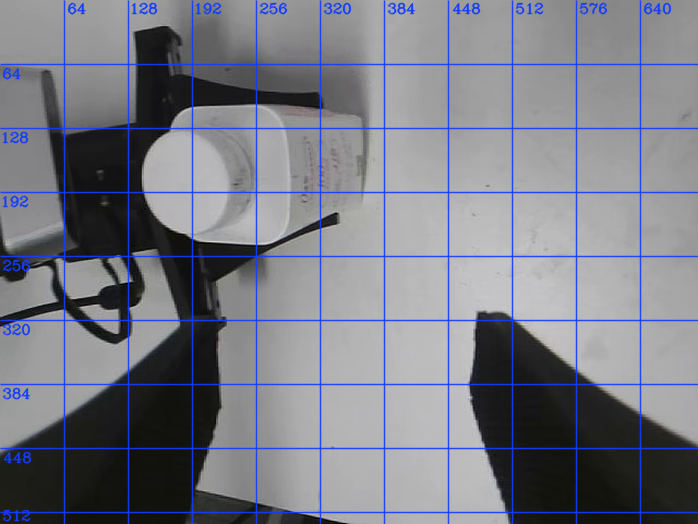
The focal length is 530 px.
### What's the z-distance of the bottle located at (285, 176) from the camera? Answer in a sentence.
I'd say 209 mm.

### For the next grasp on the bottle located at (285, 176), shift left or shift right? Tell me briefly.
Hmm, left.

